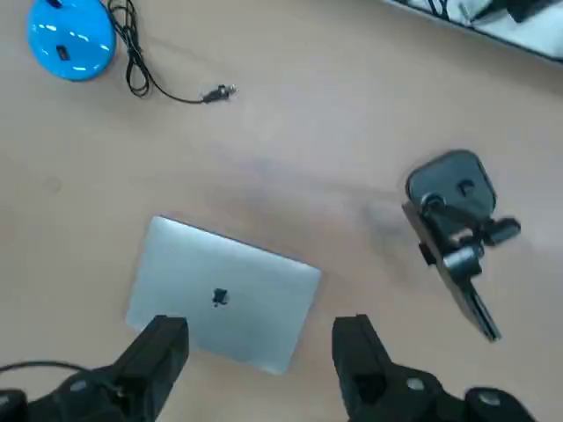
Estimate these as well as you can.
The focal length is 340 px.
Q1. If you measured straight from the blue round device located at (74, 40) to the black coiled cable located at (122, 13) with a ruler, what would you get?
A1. Somewhere around 88 mm.

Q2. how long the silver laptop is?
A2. Around 307 mm long.

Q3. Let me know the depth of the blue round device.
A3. Somewhere near 538 mm.

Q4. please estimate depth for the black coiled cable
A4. That's 539 mm.

